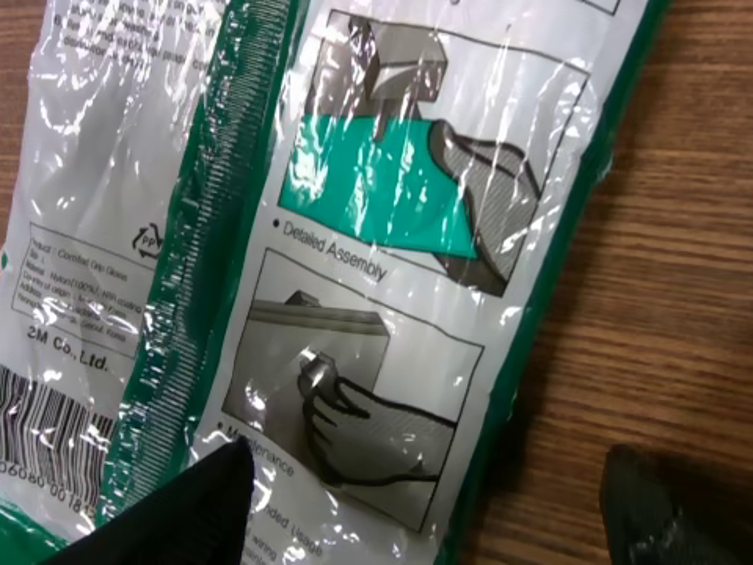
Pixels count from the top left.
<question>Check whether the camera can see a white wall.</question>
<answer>no</answer>
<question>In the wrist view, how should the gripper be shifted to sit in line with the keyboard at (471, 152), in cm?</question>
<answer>no keyboard in view</answer>
